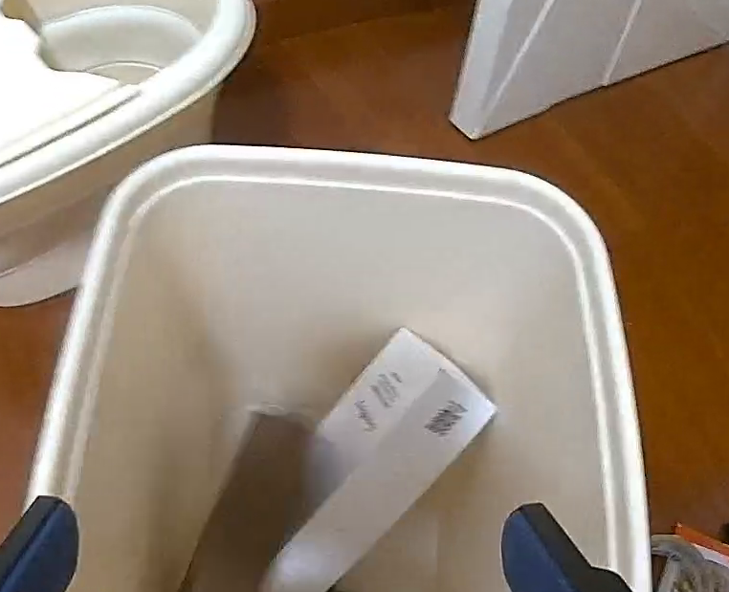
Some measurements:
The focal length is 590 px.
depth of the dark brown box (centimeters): 29.9
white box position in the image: 381,466
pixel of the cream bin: 601,274
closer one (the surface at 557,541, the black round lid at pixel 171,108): Not in frame
